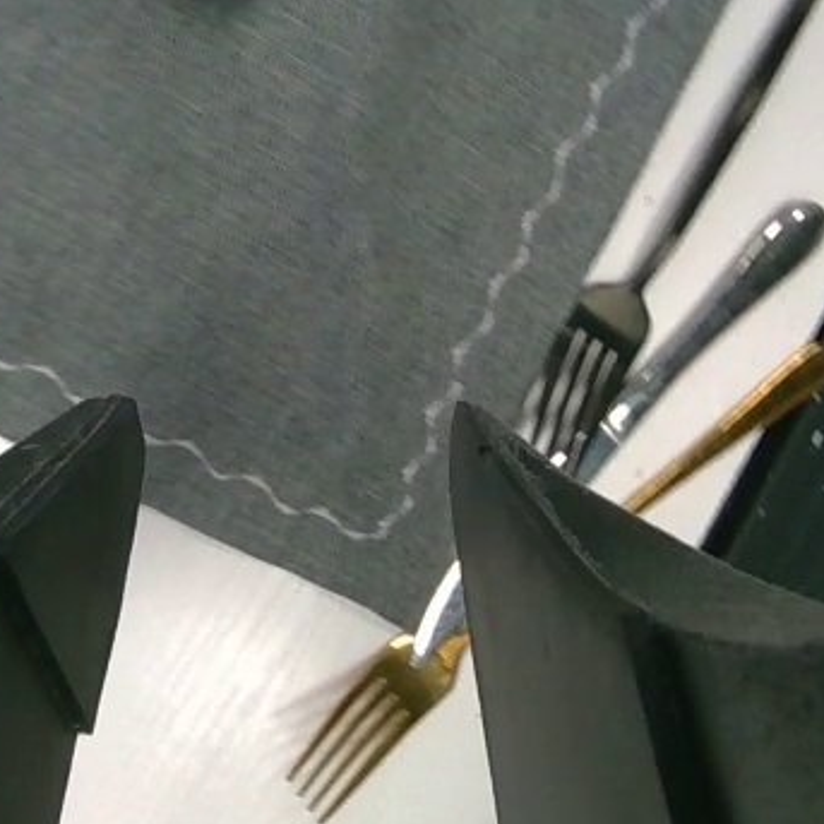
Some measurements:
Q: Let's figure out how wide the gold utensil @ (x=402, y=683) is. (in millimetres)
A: The real width of the gold utensil @ (x=402, y=683) is roughly 22 millimetres.
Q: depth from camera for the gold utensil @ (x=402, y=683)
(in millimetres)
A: The depth of the gold utensil @ (x=402, y=683) is 279 millimetres.
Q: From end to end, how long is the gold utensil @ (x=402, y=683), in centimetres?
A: The longest side of the gold utensil @ (x=402, y=683) is approximately 6.3 centimetres.
